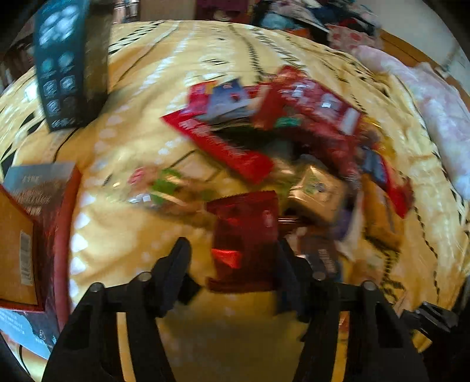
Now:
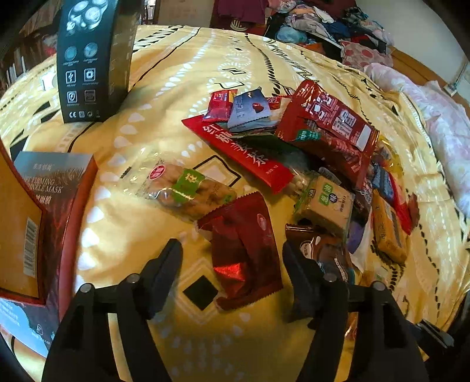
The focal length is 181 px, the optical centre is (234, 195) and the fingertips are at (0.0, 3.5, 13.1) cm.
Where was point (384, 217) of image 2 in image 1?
[375, 202]
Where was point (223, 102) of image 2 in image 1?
[201, 95]
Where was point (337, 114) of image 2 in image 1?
[320, 98]
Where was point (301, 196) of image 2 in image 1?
[285, 186]
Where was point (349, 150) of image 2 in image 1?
[332, 135]
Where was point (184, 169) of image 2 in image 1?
[163, 169]
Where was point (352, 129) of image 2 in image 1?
[336, 113]
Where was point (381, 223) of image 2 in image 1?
[373, 208]
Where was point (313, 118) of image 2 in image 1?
[294, 104]
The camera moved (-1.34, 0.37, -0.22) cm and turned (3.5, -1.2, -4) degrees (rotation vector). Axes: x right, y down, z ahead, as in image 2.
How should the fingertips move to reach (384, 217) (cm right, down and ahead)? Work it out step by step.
Same point in image 1: (375, 202)
Lens distortion: too large to triangulate
Depth ~ 16.9 cm
Right of the camera ~ 19.0 cm
Down from the camera ~ 2.7 cm
Offset = (right, down, depth) - fingertips = (19.0, 2.7, 16.9) - (0.0, 3.5, 13.1) = (19.0, -0.8, 3.8) cm
Between the fingers? no
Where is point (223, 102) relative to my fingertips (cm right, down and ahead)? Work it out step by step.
Same point in image 1: (201, 95)
Lens distortion: too large to triangulate
Depth ~ 20.1 cm
Right of the camera ~ -1.3 cm
Down from the camera ~ -11.4 cm
Offset = (right, down, depth) - fingertips = (-1.3, -11.4, 20.1) - (0.0, 3.5, 13.1) = (-1.3, -14.9, 7.0) cm
Between the fingers? no
